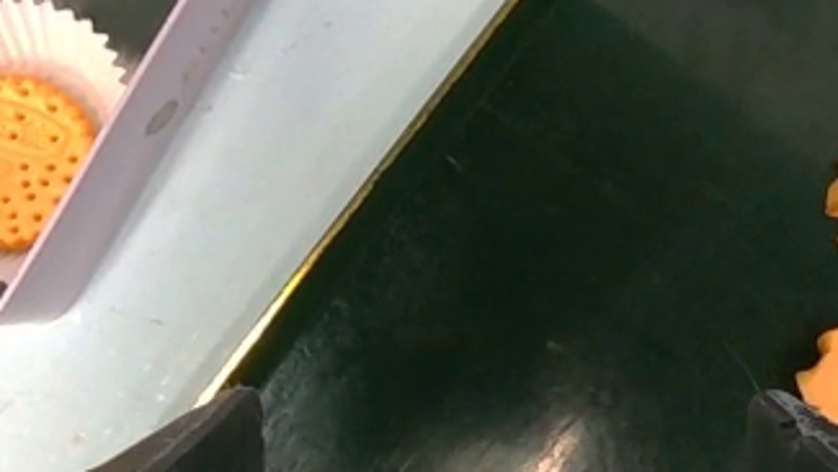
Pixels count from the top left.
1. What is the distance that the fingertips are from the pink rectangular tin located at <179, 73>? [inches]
6.3 inches
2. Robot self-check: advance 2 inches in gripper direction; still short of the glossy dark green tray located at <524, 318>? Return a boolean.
true
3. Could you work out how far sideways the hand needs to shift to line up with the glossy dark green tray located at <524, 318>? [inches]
right by 0.2 inches
